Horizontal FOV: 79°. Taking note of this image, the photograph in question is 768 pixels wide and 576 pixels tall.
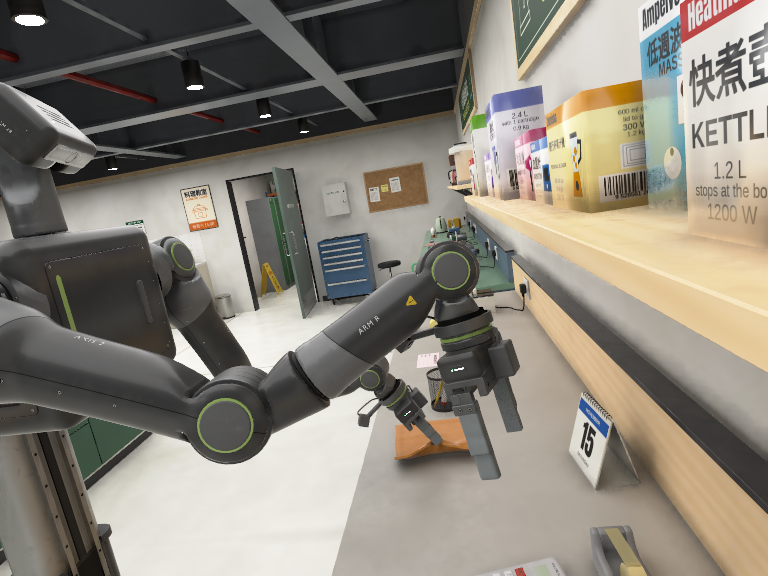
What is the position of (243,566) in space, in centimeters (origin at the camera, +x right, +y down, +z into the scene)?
(-61.4, 121.7, 202.8)

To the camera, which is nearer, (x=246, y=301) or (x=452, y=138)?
(x=452, y=138)

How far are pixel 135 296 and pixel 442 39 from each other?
398.2 centimetres

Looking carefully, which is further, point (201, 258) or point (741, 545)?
point (201, 258)

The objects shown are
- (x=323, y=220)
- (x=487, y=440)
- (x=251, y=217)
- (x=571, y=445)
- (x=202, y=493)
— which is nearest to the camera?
(x=487, y=440)

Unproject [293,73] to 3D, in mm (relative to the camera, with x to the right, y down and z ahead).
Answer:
(-820, -1942, 4203)

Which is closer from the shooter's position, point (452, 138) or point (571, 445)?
point (571, 445)

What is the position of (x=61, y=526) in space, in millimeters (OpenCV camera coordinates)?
(-564, 417, 811)

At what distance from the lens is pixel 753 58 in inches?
10.07

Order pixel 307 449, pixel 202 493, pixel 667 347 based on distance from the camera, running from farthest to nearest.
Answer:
pixel 307 449 > pixel 202 493 > pixel 667 347

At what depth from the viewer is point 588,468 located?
884 mm

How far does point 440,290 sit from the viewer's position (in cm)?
50.7

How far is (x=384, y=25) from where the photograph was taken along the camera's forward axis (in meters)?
4.032

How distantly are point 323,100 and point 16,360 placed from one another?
5.617m

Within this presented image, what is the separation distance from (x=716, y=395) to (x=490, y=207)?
586 mm

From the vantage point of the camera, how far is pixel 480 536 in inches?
30.98

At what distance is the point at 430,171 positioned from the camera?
266.63 inches

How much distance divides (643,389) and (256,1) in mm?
2556

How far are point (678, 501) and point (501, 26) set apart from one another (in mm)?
2010

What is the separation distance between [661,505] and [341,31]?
429.6 cm

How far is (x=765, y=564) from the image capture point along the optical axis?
544mm

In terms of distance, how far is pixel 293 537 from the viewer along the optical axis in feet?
7.071

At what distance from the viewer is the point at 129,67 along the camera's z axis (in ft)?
14.305
